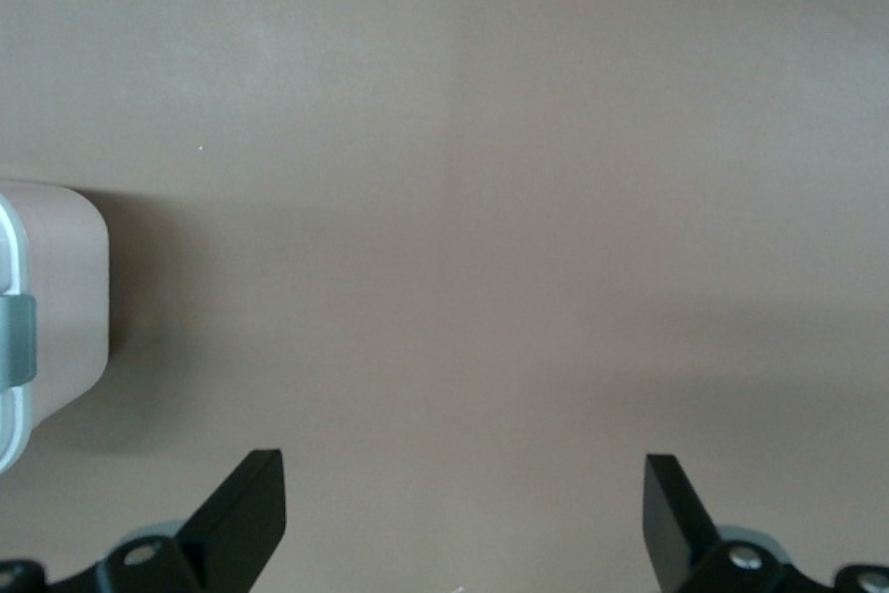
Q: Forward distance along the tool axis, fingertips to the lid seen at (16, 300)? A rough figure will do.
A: 25 cm in the pointing direction.
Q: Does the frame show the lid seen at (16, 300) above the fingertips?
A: Yes.
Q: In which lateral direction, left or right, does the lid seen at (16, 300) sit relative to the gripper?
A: Left for the lid seen at (16, 300).
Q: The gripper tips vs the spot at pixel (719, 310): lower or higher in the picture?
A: In the picture, the gripper tips appear lower than the spot at pixel (719, 310).
